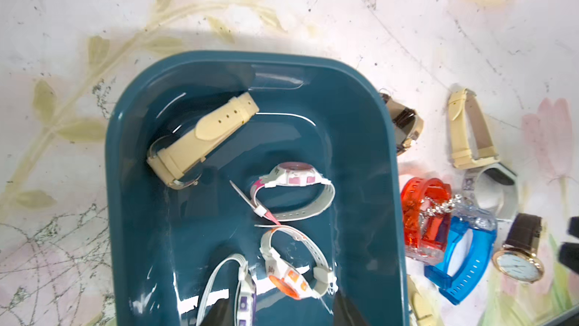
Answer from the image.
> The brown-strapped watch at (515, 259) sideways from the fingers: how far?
Just about 246 millimeters to the right.
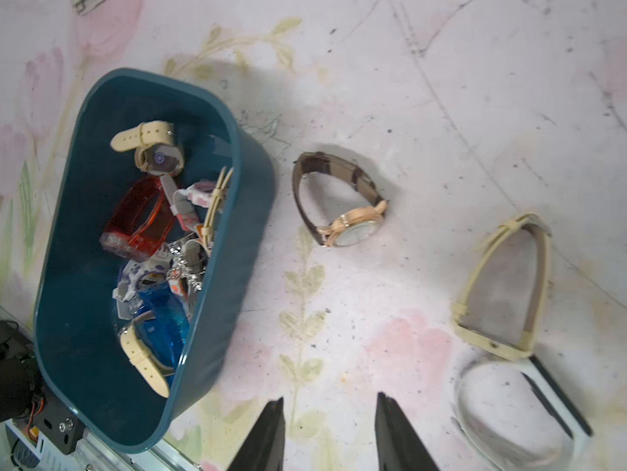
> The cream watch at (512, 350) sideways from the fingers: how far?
Just about 96 millimeters to the right.
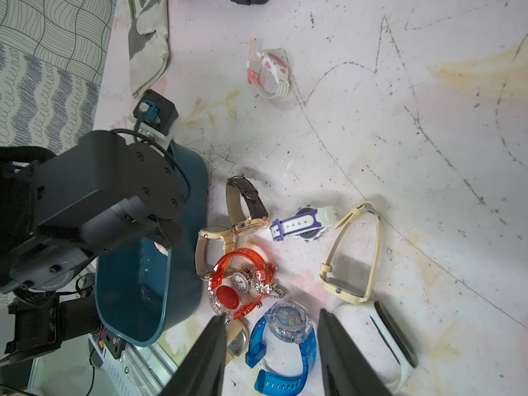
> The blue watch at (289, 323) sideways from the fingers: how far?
Just about 17 millimeters to the right.
